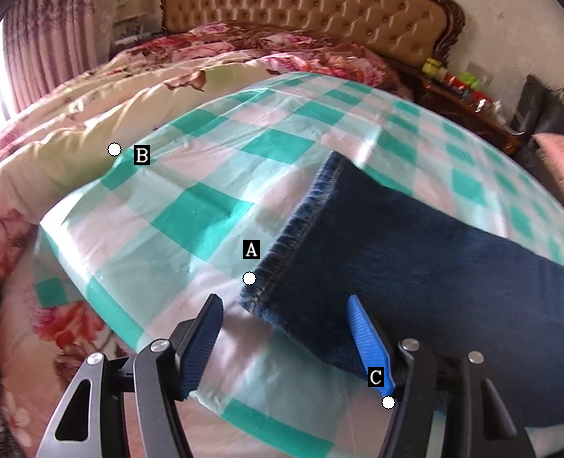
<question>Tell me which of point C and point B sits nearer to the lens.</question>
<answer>Between point C and point B, the one more in the foreground is point C.</answer>
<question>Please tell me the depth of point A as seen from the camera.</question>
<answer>Point A is at a depth of 0.126 m.</answer>
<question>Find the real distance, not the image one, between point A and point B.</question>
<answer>The direct distance between point A and point B works out to 0.328 m.</answer>
